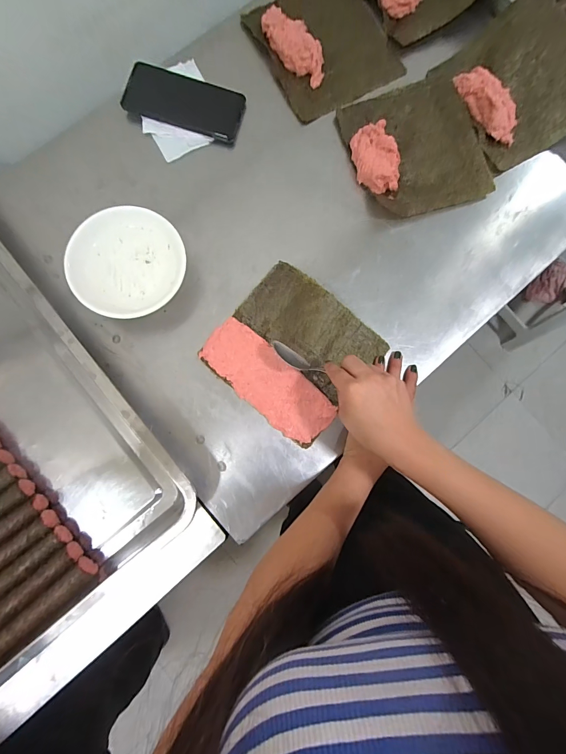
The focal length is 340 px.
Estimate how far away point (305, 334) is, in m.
0.456
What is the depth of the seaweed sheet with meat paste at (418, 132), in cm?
49.4
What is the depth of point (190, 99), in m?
0.489
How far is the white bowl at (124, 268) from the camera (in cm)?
44.8
